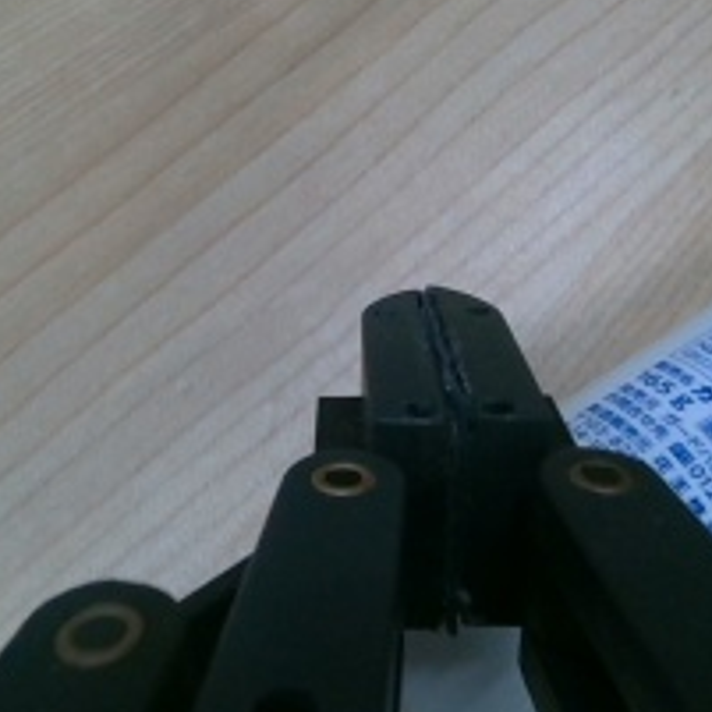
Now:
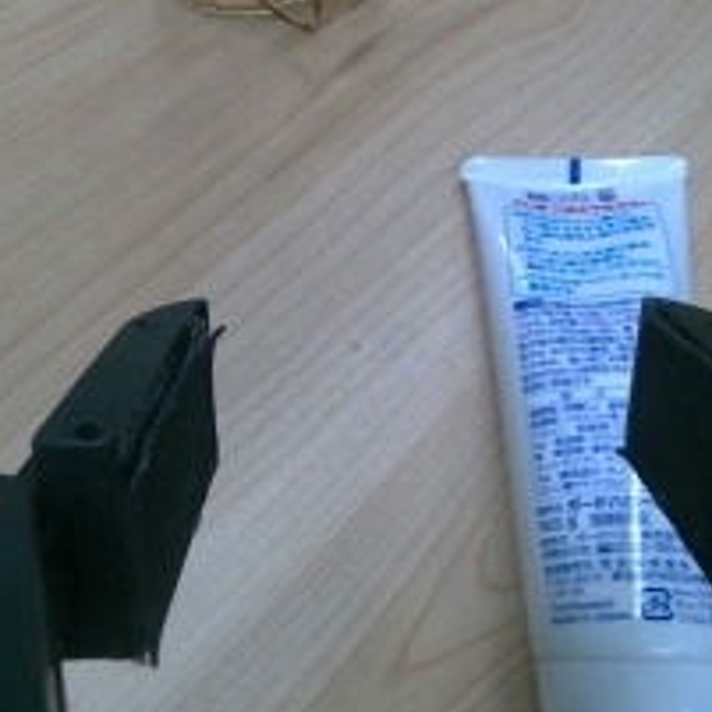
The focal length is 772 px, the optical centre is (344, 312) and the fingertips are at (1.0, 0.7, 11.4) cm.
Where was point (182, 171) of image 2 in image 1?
[162, 61]
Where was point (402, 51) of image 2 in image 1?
out of view
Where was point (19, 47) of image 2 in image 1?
out of view
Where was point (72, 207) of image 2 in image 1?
[5, 109]
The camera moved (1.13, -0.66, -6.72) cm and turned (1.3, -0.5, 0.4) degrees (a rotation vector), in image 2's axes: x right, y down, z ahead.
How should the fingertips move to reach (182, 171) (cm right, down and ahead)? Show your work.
Match in image 1: (162, 61)
Lens distortion: small
With the camera's turn undone = (162, 61) rotated by (-1.3, 0.5, -0.4) degrees = (169, 82)
Parallax in y = 82 - 171 = -89 px
Pixels from centre = 82 - 312 = -230 px
Depth = (focal length · move down - pixels from centre · move ahead) / parallax = (772 · (-0.66) - (-230) · (-6.72)) / (-89) = (-509.52 - 1545.6) / (-89) = -2055.12 / (-89) = 23.1 cm
Right of the camera = (x - centre x) · depth / focal length = (182 - 344) · 23.1 / 772 = -4.8 cm
Down from the camera = (y - centre y) · depth / focal length = (171 - 312) · 23.1 / 772 = -4.2 cm
Offset = (right, down, depth) - fingertips = (-4.8, -4.2, 23.1) - (1.0, 0.7, 11.4) = (-5.8, -4.9, 11.7) cm
Is that point where the fingertips would close? no
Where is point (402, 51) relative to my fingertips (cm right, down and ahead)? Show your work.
Match in image 1: out of view, so can't triangulate
Estimated depth ≈ 24.1 cm
Right of the camera = (x - centre x) · depth / focal length = (402 - 344) · 24.1 / 772 = 1.8 cm
Down from the camera = (y - centre y) · depth / focal length = (51 - 312) · 24.1 / 772 = -8.1 cm
Offset = (right, down, depth) - fingertips = (1.8, -8.1, 24.1) - (1.0, 0.7, 11.4) = (0.8, -8.8, 12.7) cm
Is that point where the fingertips would close? no
